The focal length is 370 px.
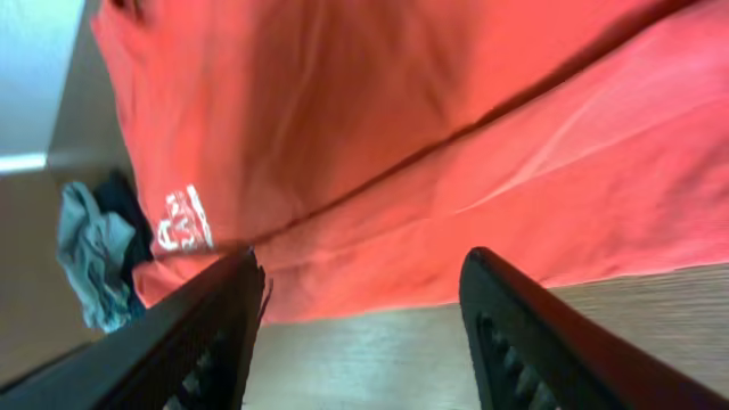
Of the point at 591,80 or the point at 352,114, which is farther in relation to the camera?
the point at 352,114

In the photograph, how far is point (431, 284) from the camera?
0.255 meters

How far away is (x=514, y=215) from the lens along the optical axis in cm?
20.7

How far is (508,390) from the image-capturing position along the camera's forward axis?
0.080 m

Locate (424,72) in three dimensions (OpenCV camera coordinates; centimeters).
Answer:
(3.8, -7.9, 22.2)

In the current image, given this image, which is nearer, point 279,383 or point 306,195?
point 306,195

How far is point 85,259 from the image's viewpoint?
56.8 centimetres

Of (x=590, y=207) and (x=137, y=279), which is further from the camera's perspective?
(x=137, y=279)

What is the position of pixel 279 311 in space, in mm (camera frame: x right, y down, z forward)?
(-84, 111, 380)

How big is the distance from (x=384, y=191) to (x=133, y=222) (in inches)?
19.68

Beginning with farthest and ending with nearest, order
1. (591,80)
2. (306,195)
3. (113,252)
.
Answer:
(113,252) → (306,195) → (591,80)

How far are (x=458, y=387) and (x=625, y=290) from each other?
0.133 metres

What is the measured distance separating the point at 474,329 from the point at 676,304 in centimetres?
13.9

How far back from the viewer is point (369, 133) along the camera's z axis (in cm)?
25.8

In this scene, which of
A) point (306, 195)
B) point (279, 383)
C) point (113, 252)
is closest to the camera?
point (306, 195)

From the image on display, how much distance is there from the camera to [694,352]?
169 millimetres

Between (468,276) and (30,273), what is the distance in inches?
45.57

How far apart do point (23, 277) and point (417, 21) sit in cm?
110.8

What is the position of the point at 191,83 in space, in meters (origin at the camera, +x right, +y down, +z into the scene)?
(-0.183, -0.129, 0.397)

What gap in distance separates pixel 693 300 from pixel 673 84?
0.096 m

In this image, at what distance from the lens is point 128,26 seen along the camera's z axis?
468 mm

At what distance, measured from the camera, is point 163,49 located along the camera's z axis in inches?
16.59

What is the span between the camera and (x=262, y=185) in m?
0.354
